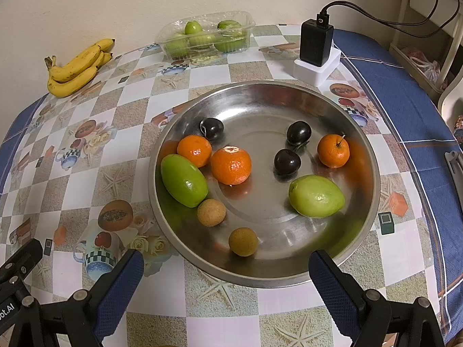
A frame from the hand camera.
Q: Would you mind estimating how wide the tangerine located at (230, 162) is? Answer in centimeters. Return JSON.
A: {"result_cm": 4}
Q: I'm trying to tell which is farther from the camera, the steel bowl or the tangerine located at (230, 162). Return JSON.
A: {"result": "steel bowl"}
